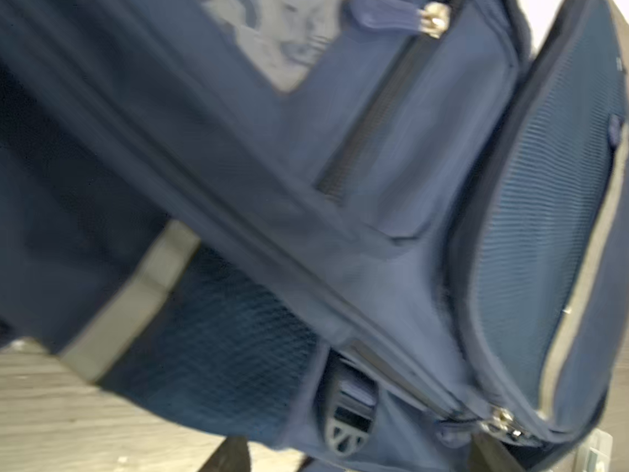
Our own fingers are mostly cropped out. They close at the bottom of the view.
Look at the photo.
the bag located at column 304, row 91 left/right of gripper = left
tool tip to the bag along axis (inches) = 2.5
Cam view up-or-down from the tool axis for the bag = up
